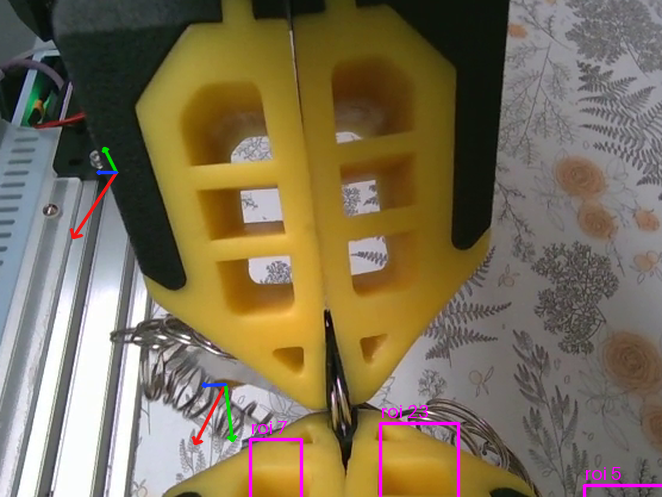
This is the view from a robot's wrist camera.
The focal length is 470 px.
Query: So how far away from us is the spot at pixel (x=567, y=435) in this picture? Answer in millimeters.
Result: 269
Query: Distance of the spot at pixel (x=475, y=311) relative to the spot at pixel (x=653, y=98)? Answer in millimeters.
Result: 277
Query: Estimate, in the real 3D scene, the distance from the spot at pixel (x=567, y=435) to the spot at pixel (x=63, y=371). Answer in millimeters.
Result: 307
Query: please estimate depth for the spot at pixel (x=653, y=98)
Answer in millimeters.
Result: 407
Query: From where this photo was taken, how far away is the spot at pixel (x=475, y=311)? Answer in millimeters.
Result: 307
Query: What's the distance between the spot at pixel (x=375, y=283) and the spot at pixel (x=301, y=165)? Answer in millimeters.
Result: 25
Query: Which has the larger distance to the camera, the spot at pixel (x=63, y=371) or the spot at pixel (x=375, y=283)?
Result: spot at pixel (x=63, y=371)
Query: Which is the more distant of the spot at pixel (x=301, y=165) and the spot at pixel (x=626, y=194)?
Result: spot at pixel (x=626, y=194)
